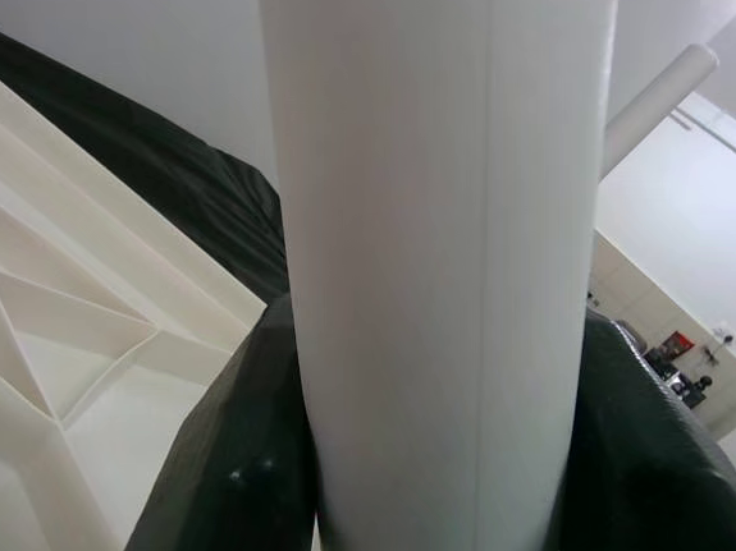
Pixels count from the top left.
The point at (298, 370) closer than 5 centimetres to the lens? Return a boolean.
False
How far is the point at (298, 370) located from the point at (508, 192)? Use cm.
~3.2 centimetres.
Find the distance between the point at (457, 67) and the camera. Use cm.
~5.4 centimetres.
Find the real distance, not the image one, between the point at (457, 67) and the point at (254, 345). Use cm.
~4.1 centimetres.
